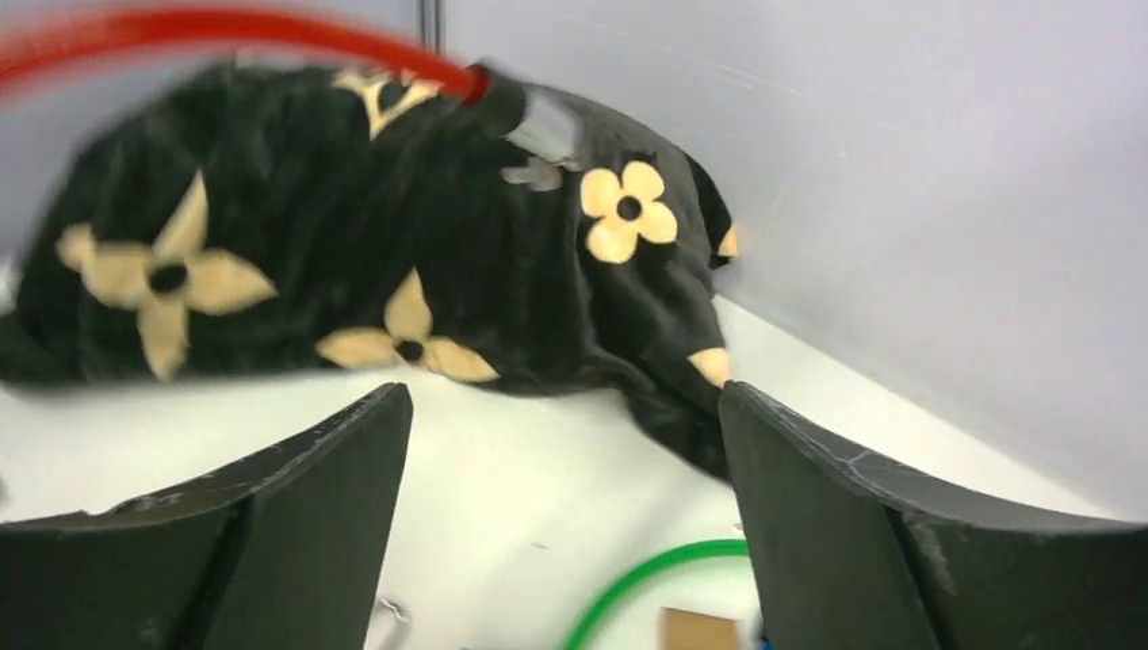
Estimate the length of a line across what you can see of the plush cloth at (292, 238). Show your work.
Actual size ≈ 54.6 cm
Edge pixels: (51, 207), (711, 293)
Size in the image = sqrt((711 - 51)^2 + (293 - 207)^2) = 666 px
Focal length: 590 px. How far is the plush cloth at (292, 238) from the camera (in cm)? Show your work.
Depth = focal length * actual size / size in the image = 590 * 54.6 / 666 = 48.4 cm
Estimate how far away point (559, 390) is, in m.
0.54
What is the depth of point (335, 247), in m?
0.48
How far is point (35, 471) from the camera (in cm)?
43.1
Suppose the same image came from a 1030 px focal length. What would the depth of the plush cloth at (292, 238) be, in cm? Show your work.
Depth = focal length * actual size / size in the image = 1030 * 54.6 / 666 = 84.4 cm
